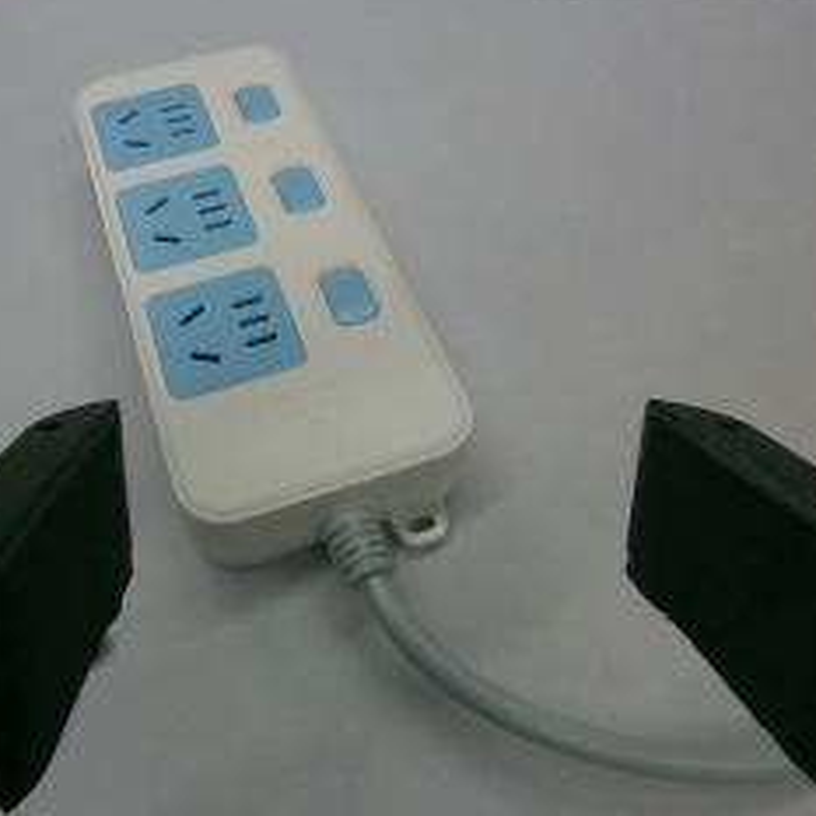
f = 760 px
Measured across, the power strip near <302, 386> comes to 7 cm.
